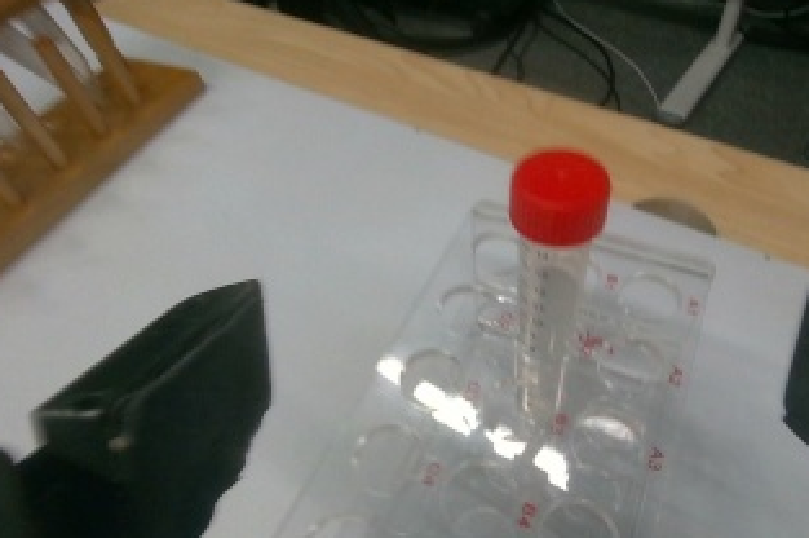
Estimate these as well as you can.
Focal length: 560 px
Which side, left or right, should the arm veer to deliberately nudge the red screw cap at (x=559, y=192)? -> Right.
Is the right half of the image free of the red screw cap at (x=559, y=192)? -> No.
